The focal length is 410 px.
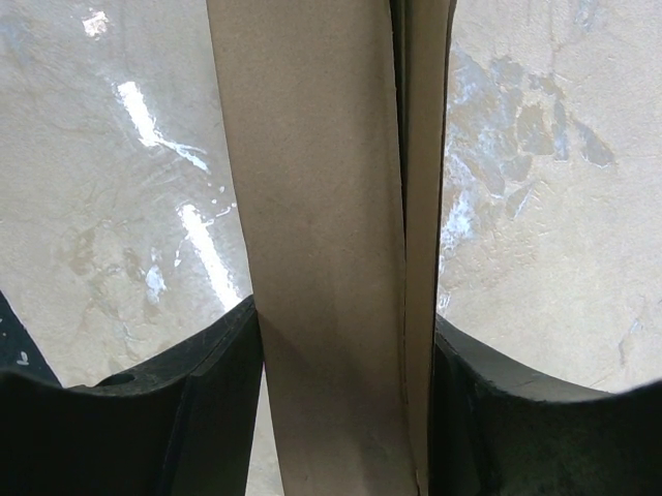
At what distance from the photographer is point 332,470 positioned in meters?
0.137

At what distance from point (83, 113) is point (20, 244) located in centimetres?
7.5

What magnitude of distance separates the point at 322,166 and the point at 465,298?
159 millimetres

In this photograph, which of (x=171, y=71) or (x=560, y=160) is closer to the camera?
(x=171, y=71)

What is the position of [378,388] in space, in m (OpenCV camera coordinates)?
(0.012, 0.041, 0.126)

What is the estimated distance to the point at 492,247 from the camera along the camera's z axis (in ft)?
0.773

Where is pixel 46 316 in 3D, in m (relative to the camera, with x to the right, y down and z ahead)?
(-0.156, 0.033, 0.214)

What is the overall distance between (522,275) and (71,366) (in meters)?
0.261

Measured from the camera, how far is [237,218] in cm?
21.6

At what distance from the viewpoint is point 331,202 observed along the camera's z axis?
113 millimetres

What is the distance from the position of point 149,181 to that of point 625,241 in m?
0.275

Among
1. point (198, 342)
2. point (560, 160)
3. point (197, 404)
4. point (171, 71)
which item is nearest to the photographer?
point (197, 404)

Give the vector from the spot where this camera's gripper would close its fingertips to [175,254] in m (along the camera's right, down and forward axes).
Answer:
(-0.086, -0.018, 0.067)

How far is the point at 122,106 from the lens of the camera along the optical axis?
20.0cm

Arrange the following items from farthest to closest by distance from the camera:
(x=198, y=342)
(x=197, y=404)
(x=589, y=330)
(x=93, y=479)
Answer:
(x=589, y=330)
(x=198, y=342)
(x=197, y=404)
(x=93, y=479)

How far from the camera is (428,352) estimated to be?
0.329 ft

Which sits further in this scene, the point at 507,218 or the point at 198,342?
the point at 507,218

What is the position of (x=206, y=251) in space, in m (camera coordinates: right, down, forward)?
(-0.071, -0.001, 0.217)

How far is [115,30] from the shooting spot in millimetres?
193

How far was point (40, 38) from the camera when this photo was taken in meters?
0.190

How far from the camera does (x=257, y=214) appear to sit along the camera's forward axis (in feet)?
0.381

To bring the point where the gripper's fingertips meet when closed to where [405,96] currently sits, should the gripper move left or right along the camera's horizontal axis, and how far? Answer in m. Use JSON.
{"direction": "right", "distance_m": 0.018}

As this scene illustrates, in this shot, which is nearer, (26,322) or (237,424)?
(237,424)

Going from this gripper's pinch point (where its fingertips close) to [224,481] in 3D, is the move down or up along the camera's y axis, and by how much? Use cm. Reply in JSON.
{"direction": "down", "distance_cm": 3.1}

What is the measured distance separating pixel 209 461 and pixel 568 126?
243 mm

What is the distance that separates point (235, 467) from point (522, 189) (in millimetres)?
207

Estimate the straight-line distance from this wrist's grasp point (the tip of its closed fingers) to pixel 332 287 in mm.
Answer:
31
